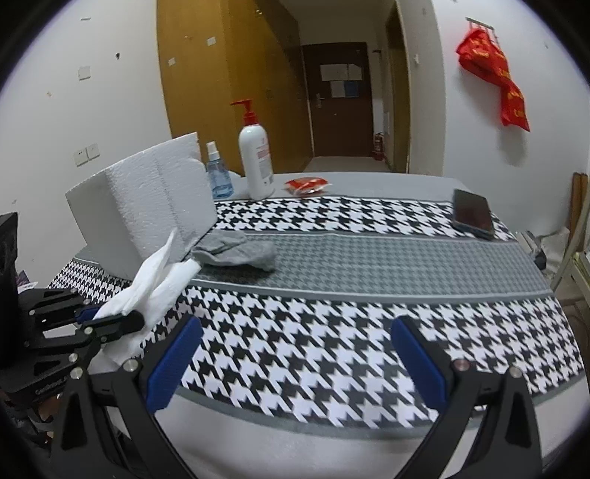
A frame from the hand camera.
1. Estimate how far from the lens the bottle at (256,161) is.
About 15.7 inches.
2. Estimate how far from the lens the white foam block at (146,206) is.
About 8.9 inches.
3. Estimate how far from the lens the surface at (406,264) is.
About 9.3 inches.
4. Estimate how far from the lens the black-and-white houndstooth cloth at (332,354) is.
About 6.3 inches.
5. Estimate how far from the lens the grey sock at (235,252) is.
About 10.5 inches.
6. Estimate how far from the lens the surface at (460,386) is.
About 1.9 inches.
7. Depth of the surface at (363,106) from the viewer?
About 122.9 inches.
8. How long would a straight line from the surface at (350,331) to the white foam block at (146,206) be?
About 10.1 inches.
